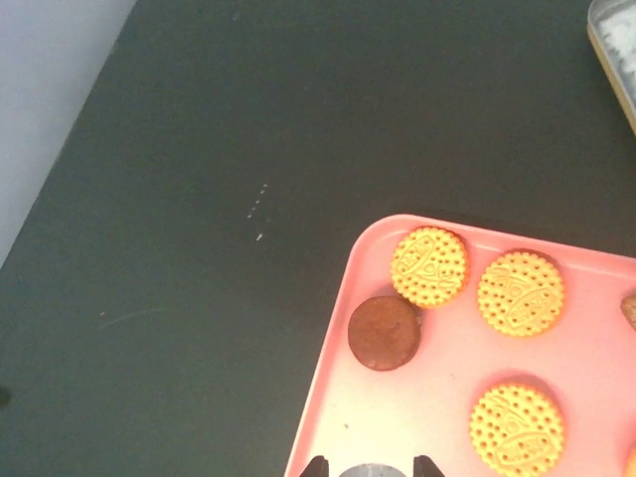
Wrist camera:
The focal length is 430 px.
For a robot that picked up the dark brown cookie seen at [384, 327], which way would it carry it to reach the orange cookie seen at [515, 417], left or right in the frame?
right

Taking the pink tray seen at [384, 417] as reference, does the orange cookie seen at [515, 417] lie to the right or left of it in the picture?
right

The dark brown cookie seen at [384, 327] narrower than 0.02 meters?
no

